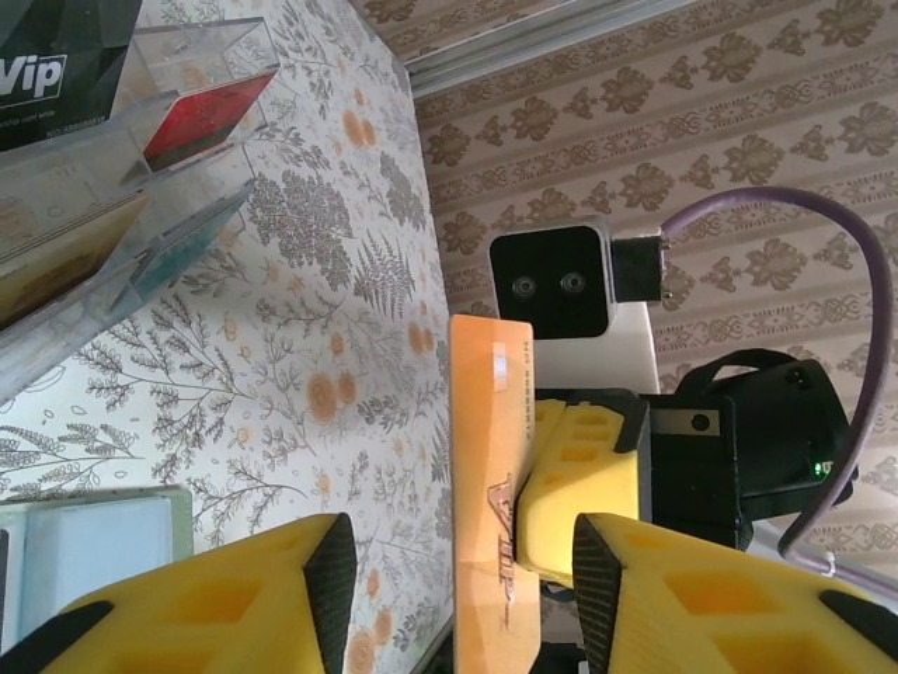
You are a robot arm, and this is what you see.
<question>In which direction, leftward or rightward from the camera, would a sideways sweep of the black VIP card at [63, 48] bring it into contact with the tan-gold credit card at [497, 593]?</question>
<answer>rightward</answer>
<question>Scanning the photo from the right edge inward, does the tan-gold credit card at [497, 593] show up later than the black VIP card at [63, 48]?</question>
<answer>no</answer>
